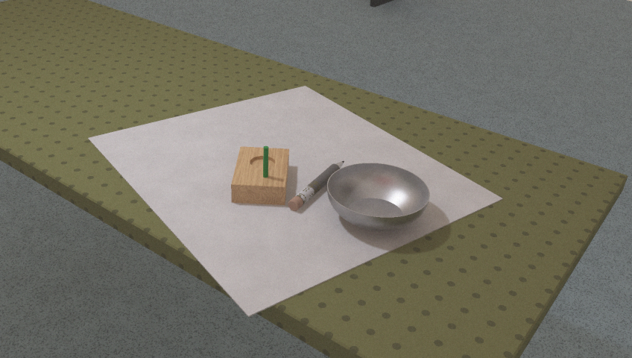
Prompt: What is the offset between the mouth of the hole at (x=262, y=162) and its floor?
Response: 0.5 centimetres

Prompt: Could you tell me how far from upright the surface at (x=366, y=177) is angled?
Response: 31°

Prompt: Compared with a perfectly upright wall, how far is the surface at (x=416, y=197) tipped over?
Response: 36°

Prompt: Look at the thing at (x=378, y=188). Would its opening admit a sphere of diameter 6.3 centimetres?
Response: Yes

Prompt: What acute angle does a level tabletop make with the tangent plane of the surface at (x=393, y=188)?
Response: 45°

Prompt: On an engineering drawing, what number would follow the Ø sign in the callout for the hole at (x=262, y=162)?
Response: 3.4 centimetres

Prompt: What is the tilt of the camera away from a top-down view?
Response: 59°

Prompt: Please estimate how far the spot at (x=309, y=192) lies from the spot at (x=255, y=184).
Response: 7.2 centimetres

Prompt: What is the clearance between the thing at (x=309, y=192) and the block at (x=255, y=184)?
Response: 0.8 centimetres

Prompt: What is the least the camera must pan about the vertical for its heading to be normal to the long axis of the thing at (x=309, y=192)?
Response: 60°

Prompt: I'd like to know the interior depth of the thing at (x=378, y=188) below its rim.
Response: 3.8 centimetres

